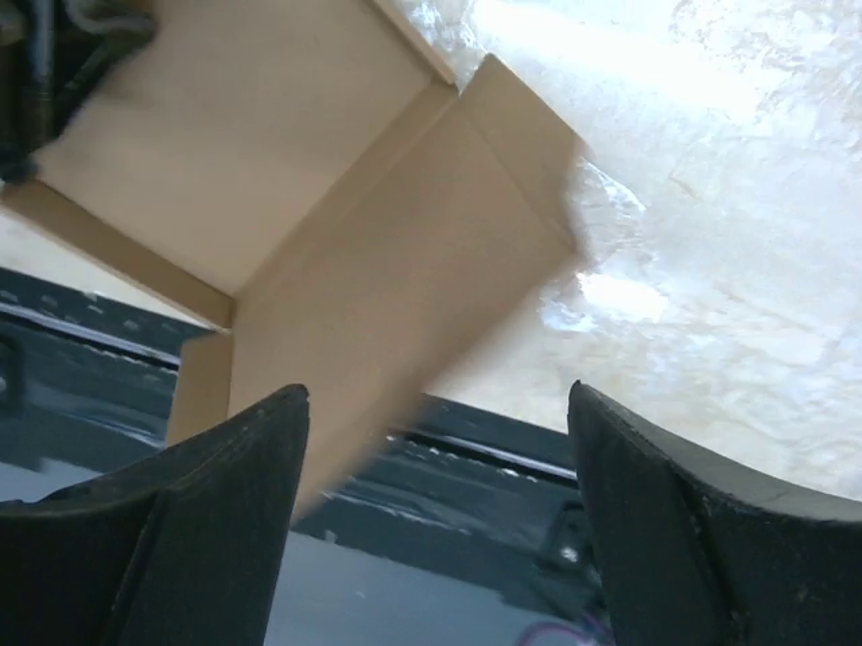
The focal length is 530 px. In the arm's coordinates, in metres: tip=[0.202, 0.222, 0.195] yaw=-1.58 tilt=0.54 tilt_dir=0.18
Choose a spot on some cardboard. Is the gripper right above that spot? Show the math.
Cardboard: pixel (288, 171)
Going straight down, the gripper lands at: (474, 259)
Error right in the picture: about -0.110 m
Error up in the picture: about 0.051 m
Picture right, in the arm's axes = (cos(yaw), sin(yaw)) = (cos(-1.58), sin(-1.58)) = (-0.009, -1.000)
Picture up, in the arm's axes = (-sin(yaw), cos(yaw)) = (1.000, -0.009)
Move = error right * picture right + error up * picture up = -0.110 * (-0.009, -1.000) + 0.051 * (1.000, -0.009) = (0.052, 0.110) m
Goal = tip + move = (0.202, 0.222) + (0.052, 0.110) = (0.254, 0.332) m
Distance to move = sqrt(0.052^2 + 0.110^2) = 0.122 m
Lined up (within 0.02 m)? 0.122 >= 0.02, so no
